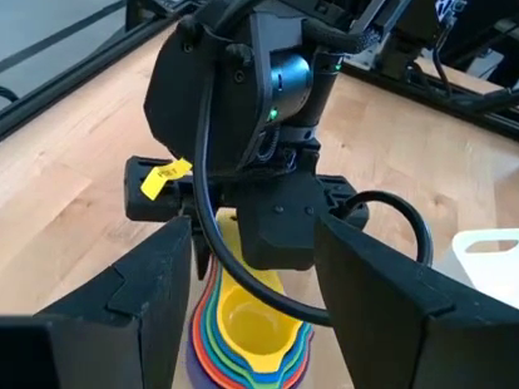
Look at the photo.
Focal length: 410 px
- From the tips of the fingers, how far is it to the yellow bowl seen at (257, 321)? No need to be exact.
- 17 centimeters
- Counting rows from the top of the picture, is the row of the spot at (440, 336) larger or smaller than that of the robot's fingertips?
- larger
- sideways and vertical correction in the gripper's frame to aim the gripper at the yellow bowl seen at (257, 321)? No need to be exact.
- right by 2 centimeters; down by 12 centimeters
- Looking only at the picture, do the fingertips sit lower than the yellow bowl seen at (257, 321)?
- no
